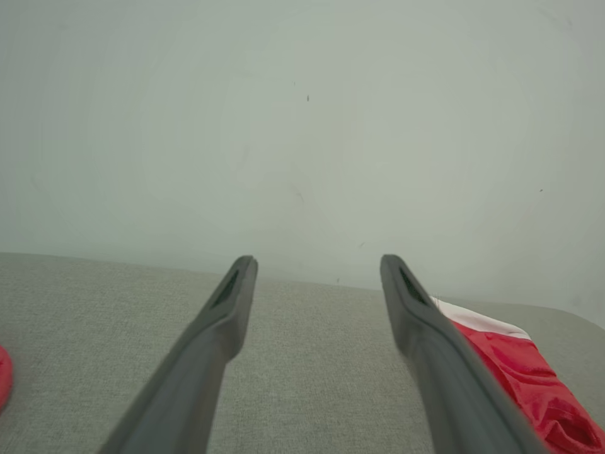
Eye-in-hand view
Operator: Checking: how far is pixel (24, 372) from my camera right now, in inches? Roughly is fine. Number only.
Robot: 8
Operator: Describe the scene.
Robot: Two dark gripper fingers reach over a grey, fabric-like surface with a plain pale wall behind it. Red material with a white edge lies at the lower right, and part of a red object shows at the left edge. The middle of the surface is empty.
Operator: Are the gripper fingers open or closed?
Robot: Open
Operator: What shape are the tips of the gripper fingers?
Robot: Narrow and rounded
